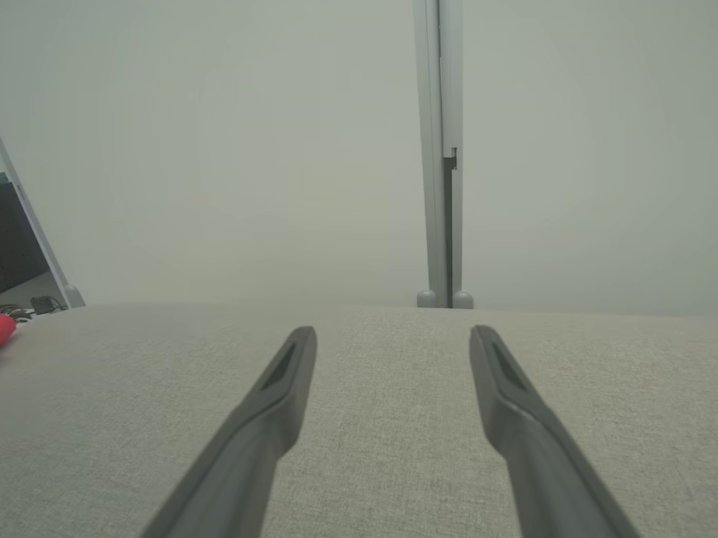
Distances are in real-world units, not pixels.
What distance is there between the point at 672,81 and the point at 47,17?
1095 millimetres

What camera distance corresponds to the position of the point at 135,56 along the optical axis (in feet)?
2.51

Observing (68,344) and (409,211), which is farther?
(409,211)

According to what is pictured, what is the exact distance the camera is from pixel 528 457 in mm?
66

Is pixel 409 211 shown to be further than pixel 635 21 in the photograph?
Yes

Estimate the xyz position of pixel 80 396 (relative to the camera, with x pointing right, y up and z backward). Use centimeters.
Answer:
(-24.2, -11.1, -33.6)

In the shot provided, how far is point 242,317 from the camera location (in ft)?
1.52

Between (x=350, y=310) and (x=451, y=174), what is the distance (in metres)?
0.35

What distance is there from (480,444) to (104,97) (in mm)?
949

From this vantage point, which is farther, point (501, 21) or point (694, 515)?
point (501, 21)

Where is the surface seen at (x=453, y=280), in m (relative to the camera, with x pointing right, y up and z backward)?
(0.185, -0.023, -0.741)

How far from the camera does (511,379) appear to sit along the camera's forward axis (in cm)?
8.3

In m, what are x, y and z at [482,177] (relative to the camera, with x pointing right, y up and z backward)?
(0.208, 0.154, -0.648)

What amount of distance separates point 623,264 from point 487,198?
0.26 meters

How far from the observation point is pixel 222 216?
848 mm

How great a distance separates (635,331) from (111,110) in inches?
38.63

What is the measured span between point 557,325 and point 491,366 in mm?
324

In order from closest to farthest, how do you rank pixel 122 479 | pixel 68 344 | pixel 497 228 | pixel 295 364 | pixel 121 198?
pixel 295 364 < pixel 122 479 < pixel 68 344 < pixel 497 228 < pixel 121 198

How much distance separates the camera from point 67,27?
784 mm

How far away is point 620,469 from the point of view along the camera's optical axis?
7.64 inches

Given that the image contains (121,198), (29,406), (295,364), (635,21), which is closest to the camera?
(295,364)

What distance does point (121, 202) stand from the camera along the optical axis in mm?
916

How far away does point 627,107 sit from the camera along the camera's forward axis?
542mm
